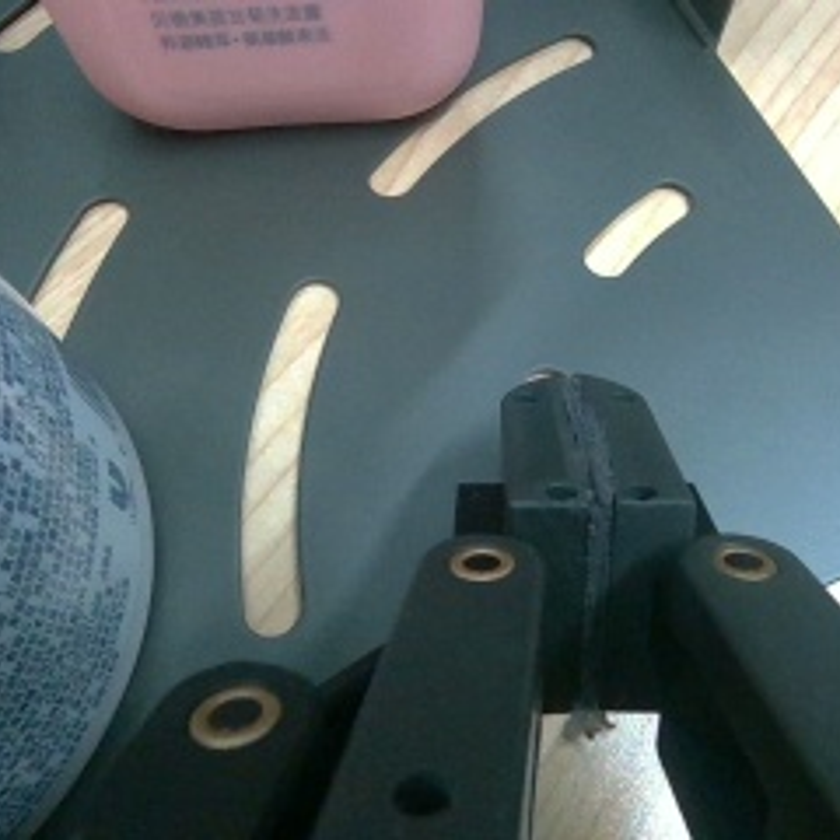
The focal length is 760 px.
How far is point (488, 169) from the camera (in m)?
0.14
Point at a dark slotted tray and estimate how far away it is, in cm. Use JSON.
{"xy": [747, 323], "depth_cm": 12.7}
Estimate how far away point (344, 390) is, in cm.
11.8
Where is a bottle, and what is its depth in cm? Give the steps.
Position in the image: (204, 64)
Edge pixels: (82, 64), (470, 64)
Apparent size = 470 - 82 = 388 px
True size ~ 6.3 cm
Depth = focal length * true size / apparent size = 760 * 6.3 / 388 = 12.3 cm
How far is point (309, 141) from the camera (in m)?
0.14
